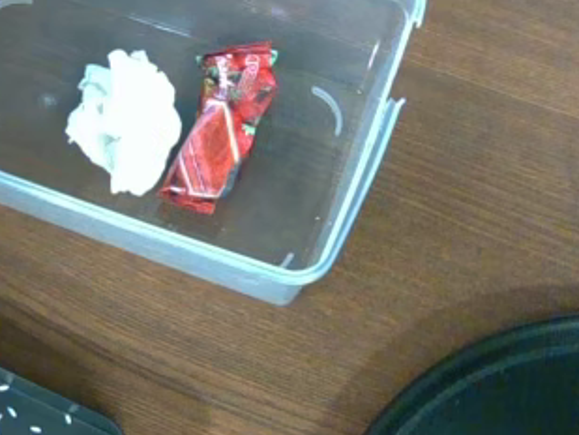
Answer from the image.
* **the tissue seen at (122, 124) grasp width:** 69 mm
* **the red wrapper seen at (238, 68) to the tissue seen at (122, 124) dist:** 86 mm
